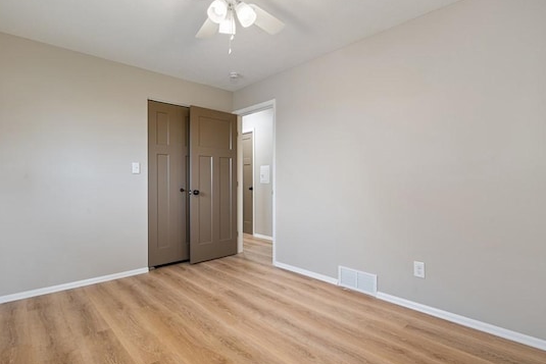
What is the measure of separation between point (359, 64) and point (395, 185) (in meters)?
1.21

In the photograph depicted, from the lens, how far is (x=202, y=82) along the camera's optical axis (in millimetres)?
3744

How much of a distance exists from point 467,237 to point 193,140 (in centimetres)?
303

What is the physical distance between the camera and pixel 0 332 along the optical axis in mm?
1845

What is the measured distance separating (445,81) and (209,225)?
3000 mm

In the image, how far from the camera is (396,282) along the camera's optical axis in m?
2.46

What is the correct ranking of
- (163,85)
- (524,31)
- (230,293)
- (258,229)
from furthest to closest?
(258,229), (163,85), (230,293), (524,31)

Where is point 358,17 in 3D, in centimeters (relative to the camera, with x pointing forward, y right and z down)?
(235, 70, -136)

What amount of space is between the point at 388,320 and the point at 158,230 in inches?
105

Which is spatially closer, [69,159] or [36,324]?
[36,324]

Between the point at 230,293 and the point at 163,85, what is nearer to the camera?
the point at 230,293

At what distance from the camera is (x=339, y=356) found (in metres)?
1.70

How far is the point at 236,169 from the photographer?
4.09 m

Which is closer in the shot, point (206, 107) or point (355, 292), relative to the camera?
point (355, 292)

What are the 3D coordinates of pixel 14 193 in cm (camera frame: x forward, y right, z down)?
(239, -235, 10)

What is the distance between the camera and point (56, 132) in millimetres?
2619

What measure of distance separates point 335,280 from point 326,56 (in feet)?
7.79

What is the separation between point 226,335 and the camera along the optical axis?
1.89 metres

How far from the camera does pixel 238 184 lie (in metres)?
4.15

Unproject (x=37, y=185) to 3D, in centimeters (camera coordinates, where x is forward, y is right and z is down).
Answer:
(250, -223, 3)

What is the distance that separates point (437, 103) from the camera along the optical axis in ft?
7.41

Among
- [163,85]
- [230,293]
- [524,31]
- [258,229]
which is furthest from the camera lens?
[258,229]

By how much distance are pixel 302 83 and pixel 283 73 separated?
1.18ft
